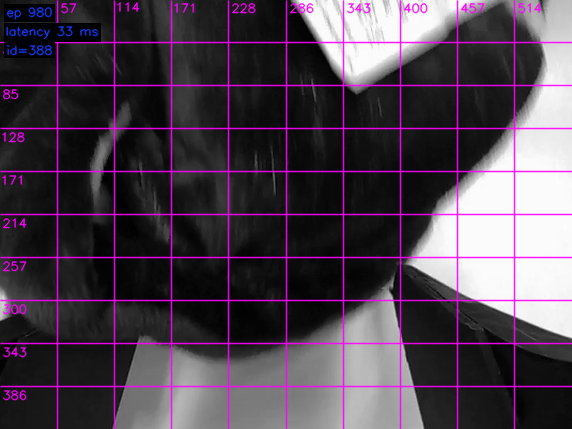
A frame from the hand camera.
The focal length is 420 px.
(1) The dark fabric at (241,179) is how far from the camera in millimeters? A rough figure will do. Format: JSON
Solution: {"value_mm": 114}
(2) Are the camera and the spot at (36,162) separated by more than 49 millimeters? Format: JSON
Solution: {"value": true}
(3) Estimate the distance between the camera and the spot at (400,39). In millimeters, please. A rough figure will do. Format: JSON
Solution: {"value_mm": 117}
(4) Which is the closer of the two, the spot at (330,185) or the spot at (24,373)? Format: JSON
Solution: {"value": "spot at (24,373)"}
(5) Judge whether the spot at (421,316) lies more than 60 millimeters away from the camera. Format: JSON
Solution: {"value": true}
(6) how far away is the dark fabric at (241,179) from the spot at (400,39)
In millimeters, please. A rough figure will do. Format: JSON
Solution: {"value_mm": 59}
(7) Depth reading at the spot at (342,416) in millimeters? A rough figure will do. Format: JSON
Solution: {"value_mm": 172}
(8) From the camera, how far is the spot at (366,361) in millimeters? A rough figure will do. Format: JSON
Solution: {"value_mm": 172}
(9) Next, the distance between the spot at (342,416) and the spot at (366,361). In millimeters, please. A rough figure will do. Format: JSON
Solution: {"value_mm": 26}
